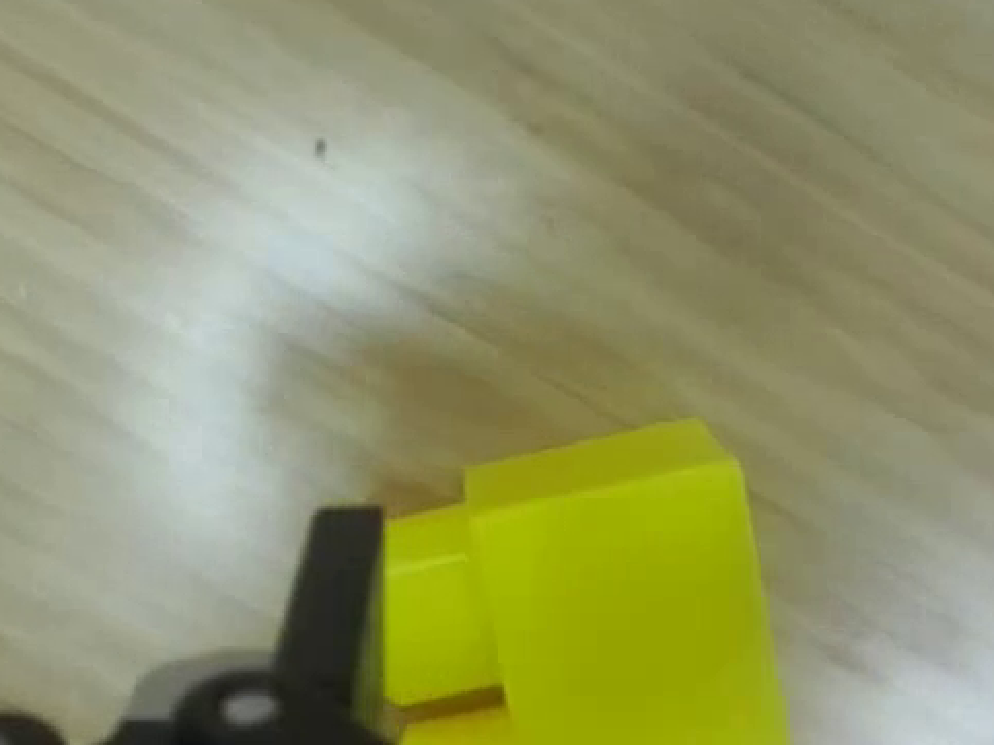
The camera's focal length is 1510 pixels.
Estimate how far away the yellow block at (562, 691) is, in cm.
21.9
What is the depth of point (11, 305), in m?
0.225
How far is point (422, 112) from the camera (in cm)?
22.2
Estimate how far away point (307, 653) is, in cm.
12.6
